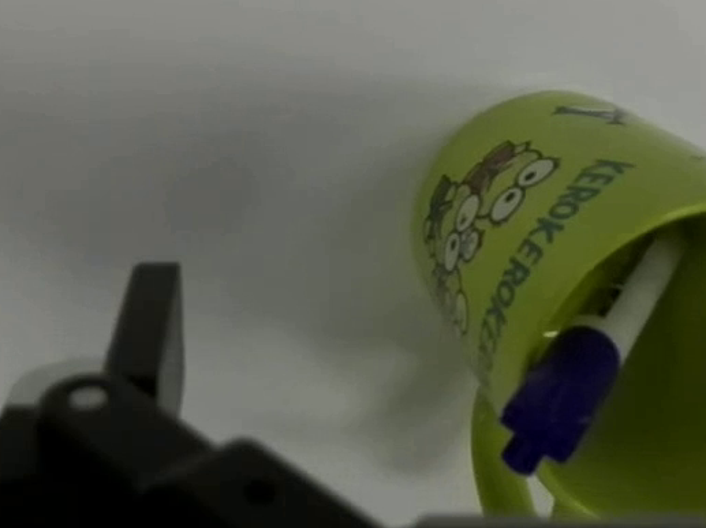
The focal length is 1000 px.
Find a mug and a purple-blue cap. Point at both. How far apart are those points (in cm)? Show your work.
Mug: pixel (564, 180), depth ≈ 23.8 cm
Purple-blue cap: pixel (552, 408), depth ≈ 19.9 cm
Offset in the image plane ≈ 4.8 cm
Depth offset = 23.8 - 19.9 = 3.9 cm
Straight-line distance = sqrt(offset in the image plane^2 + depth offset^2) = sqrt(4.8^2 + 3.9^2) = 6.2 cm
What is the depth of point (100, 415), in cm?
11.2
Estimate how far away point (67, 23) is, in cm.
27.2
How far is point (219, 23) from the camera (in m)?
0.277
